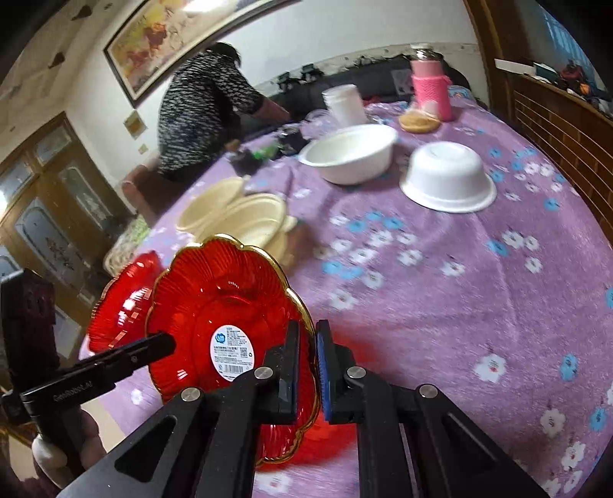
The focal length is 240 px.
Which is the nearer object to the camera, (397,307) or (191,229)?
(397,307)

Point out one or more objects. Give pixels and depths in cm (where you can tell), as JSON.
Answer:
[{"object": "pink jar", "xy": [429, 90], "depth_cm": 33.0}, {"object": "wooden rail", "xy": [556, 119]}]

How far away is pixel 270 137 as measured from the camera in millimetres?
714

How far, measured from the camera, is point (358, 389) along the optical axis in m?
0.070

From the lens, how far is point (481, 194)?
205 mm

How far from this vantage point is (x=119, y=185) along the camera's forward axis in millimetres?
2455

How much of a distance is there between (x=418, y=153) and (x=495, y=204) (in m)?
0.113

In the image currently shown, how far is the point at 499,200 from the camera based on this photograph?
0.196 m

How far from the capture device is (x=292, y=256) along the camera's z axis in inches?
10.49

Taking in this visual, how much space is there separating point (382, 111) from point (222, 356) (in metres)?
0.650

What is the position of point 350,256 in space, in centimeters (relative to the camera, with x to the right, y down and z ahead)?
(4.8, -0.9, 23.4)

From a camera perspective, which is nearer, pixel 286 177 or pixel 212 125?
pixel 286 177

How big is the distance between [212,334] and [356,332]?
0.113m

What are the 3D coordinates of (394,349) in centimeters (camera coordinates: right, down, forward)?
(6.7, 6.3, 15.6)

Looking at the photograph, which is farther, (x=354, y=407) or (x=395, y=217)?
(x=395, y=217)

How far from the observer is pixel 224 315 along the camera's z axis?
16.5cm

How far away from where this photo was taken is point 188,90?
0.681m

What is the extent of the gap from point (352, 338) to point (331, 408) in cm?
11.7
